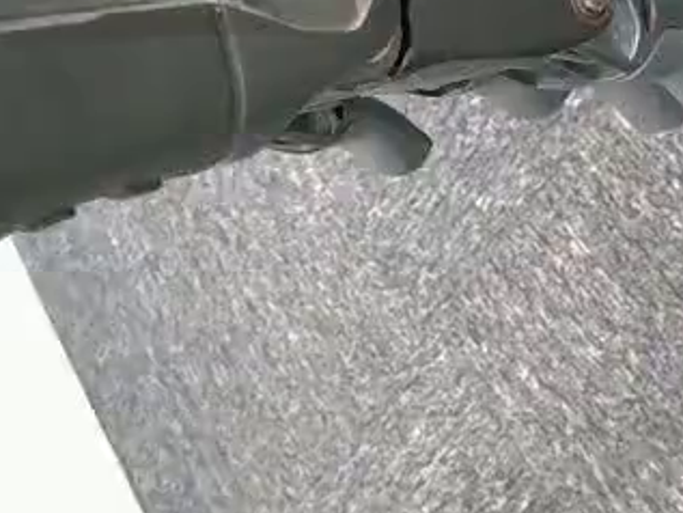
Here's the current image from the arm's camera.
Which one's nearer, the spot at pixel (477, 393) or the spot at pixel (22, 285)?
the spot at pixel (477, 393)
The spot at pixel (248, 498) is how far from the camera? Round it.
1.12 m
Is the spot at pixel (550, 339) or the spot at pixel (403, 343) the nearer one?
the spot at pixel (550, 339)
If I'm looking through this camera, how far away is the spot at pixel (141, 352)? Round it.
1.29 m
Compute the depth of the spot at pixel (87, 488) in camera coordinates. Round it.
1.36 m
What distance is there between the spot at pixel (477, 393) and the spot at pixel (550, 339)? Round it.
0.10 m
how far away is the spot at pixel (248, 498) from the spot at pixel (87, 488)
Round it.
0.34 m
